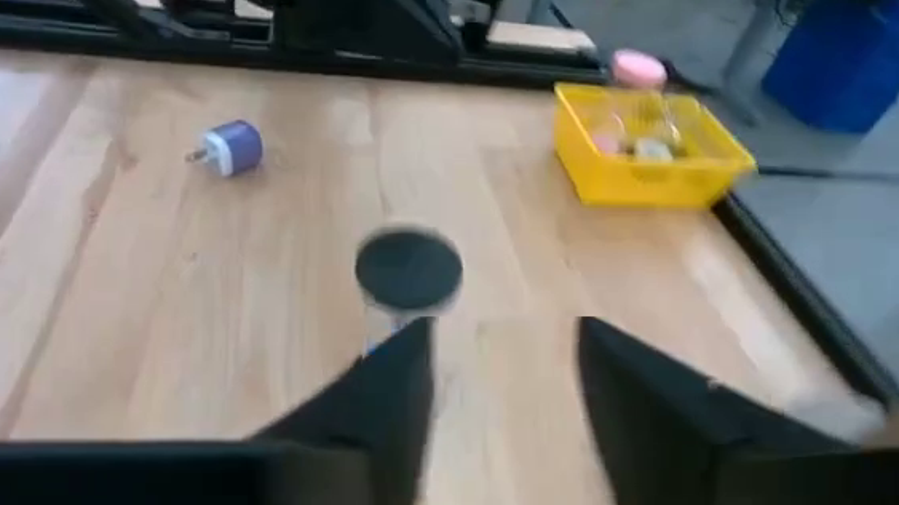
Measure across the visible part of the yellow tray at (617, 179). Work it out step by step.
Physical size ≈ 16.1 cm
Edges: (555, 143), (744, 149)
Apparent size = √((744 − 555)² + (149 − 143)²) = 189 px
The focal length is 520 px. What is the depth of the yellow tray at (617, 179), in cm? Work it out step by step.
Distance from the camera = focal length × physical size / apparent size = 520 × 16.1 / 189 = 44.3 cm
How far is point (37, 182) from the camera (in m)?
0.34
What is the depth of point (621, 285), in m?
0.38
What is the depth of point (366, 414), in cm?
6.4
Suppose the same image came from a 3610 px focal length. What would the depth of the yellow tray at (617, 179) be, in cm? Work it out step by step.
Distance from the camera = focal length × physical size / apparent size = 3610 × 16.1 / 189 = 307.5 cm
